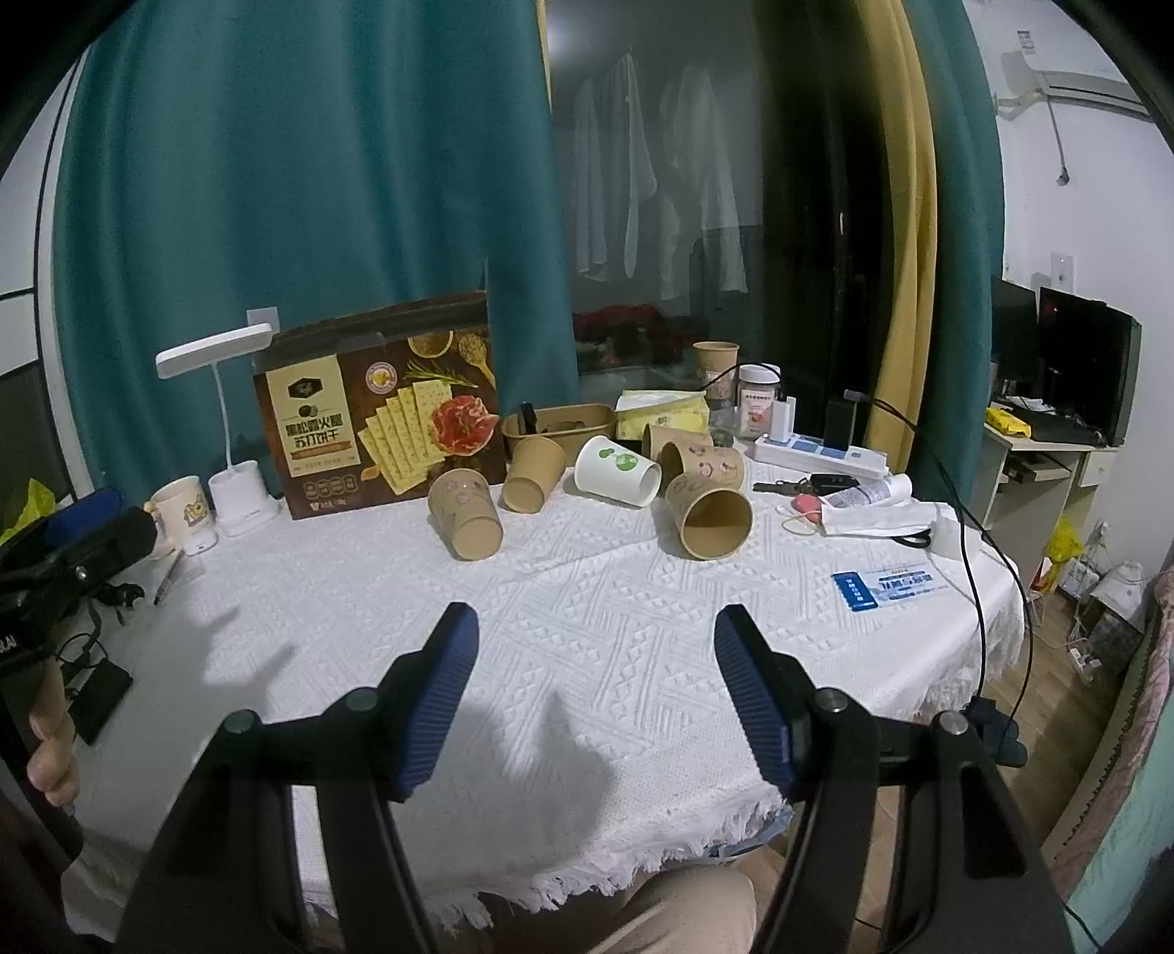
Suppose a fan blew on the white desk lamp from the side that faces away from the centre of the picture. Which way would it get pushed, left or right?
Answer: right
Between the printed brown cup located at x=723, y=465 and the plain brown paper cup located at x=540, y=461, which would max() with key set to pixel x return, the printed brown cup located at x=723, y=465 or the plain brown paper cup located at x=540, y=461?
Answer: the printed brown cup
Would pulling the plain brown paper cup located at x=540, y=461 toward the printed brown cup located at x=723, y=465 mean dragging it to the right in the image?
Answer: yes
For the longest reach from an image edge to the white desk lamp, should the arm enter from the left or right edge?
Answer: right
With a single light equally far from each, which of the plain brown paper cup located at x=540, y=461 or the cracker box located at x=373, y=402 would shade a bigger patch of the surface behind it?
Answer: the cracker box
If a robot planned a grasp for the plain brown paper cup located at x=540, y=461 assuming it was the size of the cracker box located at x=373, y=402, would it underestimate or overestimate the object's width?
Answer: overestimate
